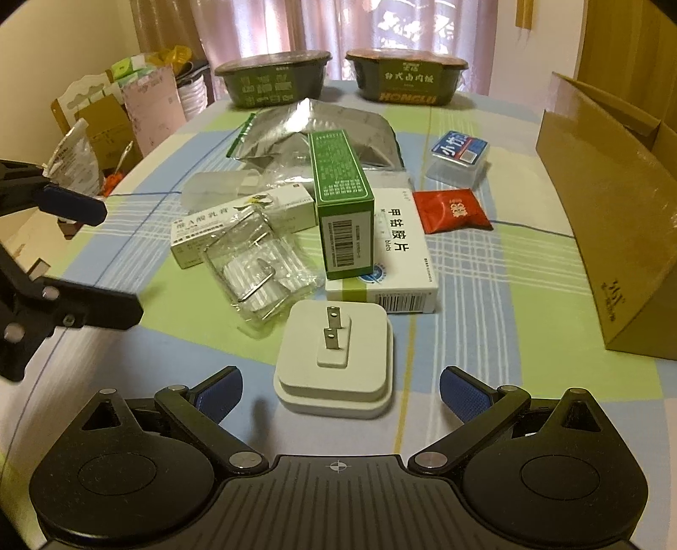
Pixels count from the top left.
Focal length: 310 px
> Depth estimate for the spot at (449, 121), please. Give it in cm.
41.3 centimetres.
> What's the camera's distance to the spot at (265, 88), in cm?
44.6 centimetres.
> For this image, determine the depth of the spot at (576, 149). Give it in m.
0.233 metres.
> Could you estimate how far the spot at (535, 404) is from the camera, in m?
0.077 metres.
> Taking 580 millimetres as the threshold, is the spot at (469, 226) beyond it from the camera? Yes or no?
No.
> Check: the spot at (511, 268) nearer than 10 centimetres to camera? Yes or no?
No.
